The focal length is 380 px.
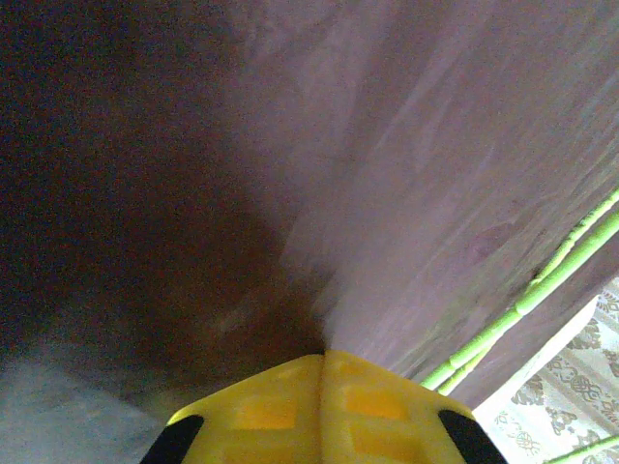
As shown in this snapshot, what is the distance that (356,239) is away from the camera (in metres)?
0.075

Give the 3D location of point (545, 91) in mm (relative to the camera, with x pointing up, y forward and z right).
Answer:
(32, 84, 52)

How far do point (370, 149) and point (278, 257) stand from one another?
2.4 cm

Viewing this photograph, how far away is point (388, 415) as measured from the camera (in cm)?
7.2

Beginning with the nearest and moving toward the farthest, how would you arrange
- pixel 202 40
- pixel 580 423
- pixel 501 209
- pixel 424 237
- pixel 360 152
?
pixel 202 40
pixel 360 152
pixel 424 237
pixel 501 209
pixel 580 423

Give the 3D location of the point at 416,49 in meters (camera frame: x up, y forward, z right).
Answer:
(0.026, 0.053, 0.015)

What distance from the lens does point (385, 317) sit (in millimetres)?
110

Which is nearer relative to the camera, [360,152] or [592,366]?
[360,152]

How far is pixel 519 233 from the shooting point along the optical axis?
0.451 ft

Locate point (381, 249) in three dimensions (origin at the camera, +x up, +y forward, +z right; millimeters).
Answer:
(-4, 84, 15)

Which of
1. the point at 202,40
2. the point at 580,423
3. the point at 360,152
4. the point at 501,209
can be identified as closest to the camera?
the point at 202,40

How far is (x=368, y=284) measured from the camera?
9.1 cm

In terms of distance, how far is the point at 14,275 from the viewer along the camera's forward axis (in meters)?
0.041

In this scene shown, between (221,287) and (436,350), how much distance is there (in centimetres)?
13.5

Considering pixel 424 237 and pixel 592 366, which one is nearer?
pixel 424 237

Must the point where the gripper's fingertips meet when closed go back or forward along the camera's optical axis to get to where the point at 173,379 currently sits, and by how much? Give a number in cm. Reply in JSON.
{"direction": "back", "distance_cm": 2.4}

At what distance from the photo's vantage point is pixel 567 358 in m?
0.671

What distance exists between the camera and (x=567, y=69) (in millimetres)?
83

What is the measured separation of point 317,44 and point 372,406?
0.063 metres

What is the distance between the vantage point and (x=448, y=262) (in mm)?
113

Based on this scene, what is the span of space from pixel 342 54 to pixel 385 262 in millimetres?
53

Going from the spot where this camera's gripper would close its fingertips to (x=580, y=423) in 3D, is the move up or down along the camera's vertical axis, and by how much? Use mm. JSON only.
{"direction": "down", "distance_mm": 292}

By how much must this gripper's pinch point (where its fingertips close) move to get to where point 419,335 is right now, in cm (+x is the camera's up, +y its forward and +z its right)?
(-0.4, 4.6, 3.8)

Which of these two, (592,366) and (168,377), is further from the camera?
(592,366)

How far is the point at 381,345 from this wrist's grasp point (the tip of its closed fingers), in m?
0.035

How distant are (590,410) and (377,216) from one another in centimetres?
78.7
